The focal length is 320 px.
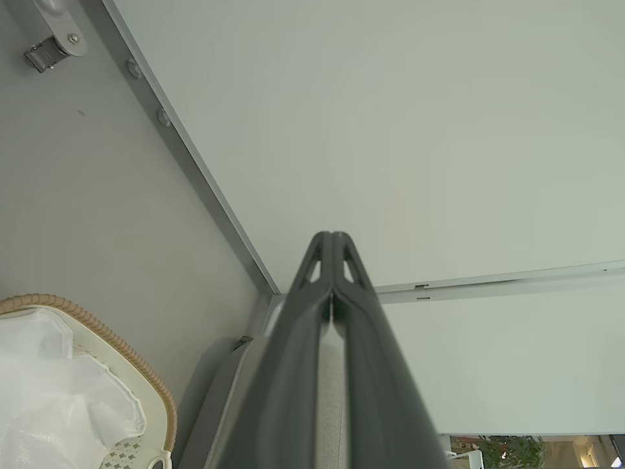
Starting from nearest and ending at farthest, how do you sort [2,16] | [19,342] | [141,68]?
[19,342] < [2,16] < [141,68]

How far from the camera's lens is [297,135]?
2.015 ft

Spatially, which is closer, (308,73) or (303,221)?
(308,73)

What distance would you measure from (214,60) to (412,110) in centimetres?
36.0

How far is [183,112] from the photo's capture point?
620 mm

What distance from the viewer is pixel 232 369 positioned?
66.8 centimetres

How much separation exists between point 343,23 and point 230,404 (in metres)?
0.69

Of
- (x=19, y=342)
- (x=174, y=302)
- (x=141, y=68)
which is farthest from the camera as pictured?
(x=174, y=302)

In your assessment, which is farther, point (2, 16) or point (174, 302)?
point (174, 302)

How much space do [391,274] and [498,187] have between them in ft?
1.08

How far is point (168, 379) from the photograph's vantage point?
0.62m

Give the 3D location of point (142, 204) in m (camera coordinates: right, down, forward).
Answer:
(-0.331, -0.060, 0.621)

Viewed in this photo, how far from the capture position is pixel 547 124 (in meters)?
0.52

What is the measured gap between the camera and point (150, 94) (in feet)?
2.20

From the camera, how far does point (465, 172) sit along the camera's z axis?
2.001 ft

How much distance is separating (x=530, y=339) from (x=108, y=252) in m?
1.09

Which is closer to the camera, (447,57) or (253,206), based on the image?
(447,57)

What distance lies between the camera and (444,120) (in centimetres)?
55.1

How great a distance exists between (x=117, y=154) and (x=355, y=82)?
451 millimetres

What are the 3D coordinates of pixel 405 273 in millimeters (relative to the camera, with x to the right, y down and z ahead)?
(242, 99, 813)

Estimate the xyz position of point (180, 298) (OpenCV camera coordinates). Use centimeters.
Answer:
(-27.8, 13.6, 68.2)

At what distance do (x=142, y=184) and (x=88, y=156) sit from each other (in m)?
0.11

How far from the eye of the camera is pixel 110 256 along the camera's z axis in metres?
0.55
